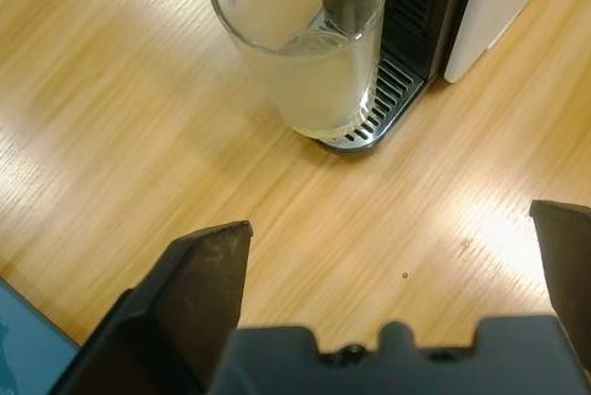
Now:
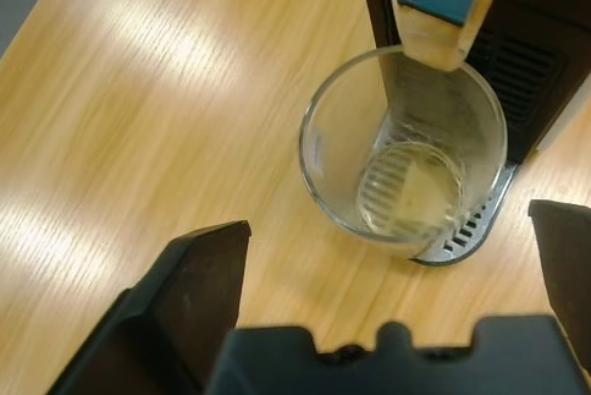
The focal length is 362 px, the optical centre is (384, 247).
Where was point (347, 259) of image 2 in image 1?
[262, 138]
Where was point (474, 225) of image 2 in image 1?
[375, 122]
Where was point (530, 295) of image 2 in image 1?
[415, 202]
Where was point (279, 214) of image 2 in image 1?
[206, 84]
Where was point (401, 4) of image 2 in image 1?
out of view
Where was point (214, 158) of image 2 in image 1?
[155, 18]
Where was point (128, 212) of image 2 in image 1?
[59, 50]
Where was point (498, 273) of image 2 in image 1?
[393, 178]
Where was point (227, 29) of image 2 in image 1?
out of view
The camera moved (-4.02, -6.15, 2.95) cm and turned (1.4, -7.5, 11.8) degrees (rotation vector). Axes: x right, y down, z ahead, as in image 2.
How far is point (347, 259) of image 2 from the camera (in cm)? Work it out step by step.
In image 1: (262, 138)
Lens distortion: small
Corrected for the turn = (262, 138) rotated by (-1.4, 7.5, -11.8) degrees = (295, 173)
Disparity in y = 173 − 259 = -86 px
Pixels from centre = 173 − 247 = -74 px
Depth = (focal length × move down − pixels from centre × move ahead) / disparity = (362 × (-6.15) − (-74) × 2.95) / (-86) = (-2226.3 − (-218.3)) / (-86) = -2008 / (-86) = 23.3 cm
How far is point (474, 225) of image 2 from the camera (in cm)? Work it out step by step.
In image 1: (375, 122)
Lens distortion: small
Corrected for the turn = (375, 122) rotated by (-1.4, 7.5, -11.8) degrees = (398, 131)
Disparity in y = 131 − 225 = -94 px
Pixels from centre = 131 − 247 = -116 px
Depth = (focal length × move down − pixels from centre × move ahead) / disparity = (362 × (-6.15) − (-116) × 2.95) / (-94) = (-2226.3 − (-342.2)) / (-94) = -1884.1 / (-94) = 20.0 cm
